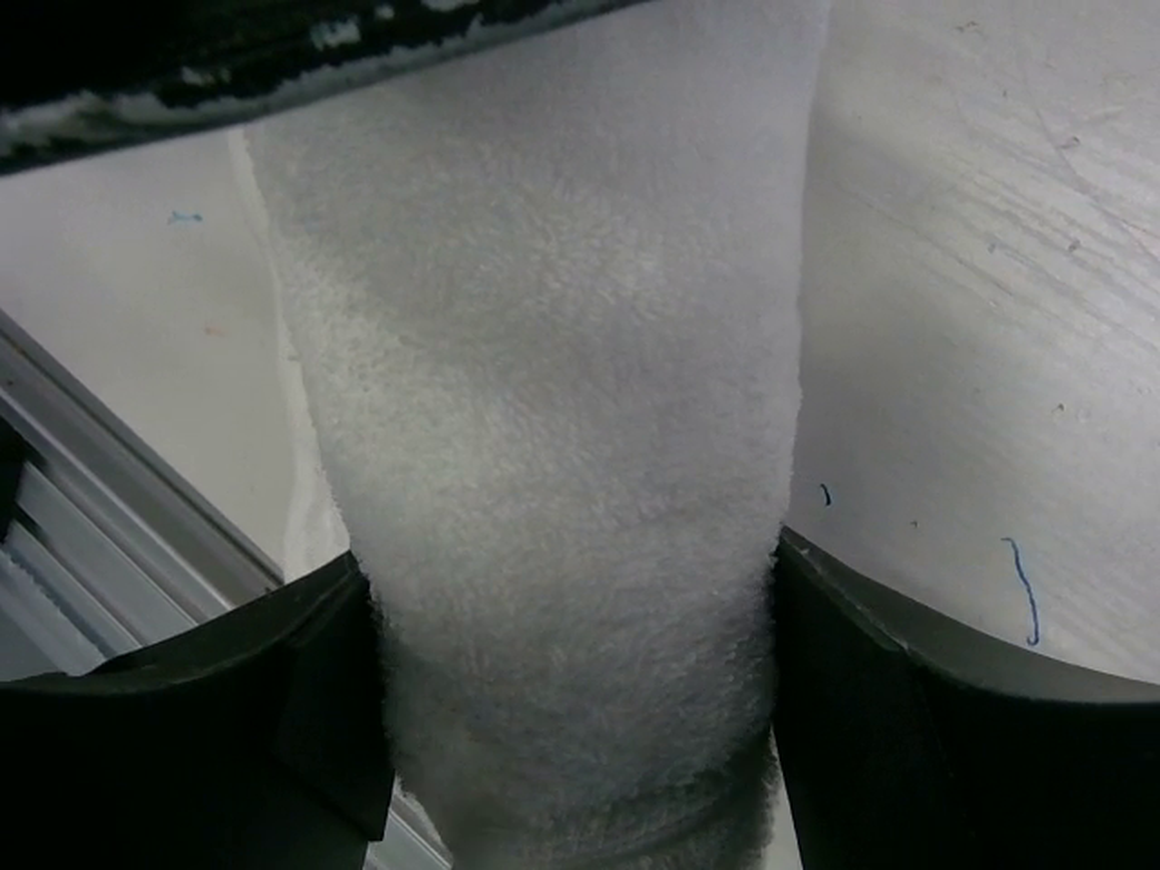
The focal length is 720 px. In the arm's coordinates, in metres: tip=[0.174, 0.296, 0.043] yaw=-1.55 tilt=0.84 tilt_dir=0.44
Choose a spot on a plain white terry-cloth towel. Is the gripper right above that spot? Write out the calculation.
Plain white terry-cloth towel: pixel (533, 240)
Spot straight below the gripper: (587, 532)
Gap right in the picture ~ 0.015 m (measured parallel to the ground, though from here the point appears left of the landing spot)
Gap up in the picture ~ 0.052 m
Picture right, in the arm's axes = (cos(yaw), sin(yaw)) = (cos(-1.55), sin(-1.55)) = (0.021, -1.000)
Picture up, in the arm's axes = (-sin(yaw), cos(yaw)) = (1.000, 0.021)
Move = gap right * picture right + gap up * picture up = 0.015 * (0.021, -1.000) + 0.052 * (1.000, 0.021) = (0.052, -0.014) m
Target = tip + move = (0.174, 0.296) + (0.052, -0.014) = (0.226, 0.282) m
Length of the move = sqrt(0.052**2 + (-0.014)**2) = 0.054 m
Lined up (within 0.02 m)? 0.054 >= 0.02, so no
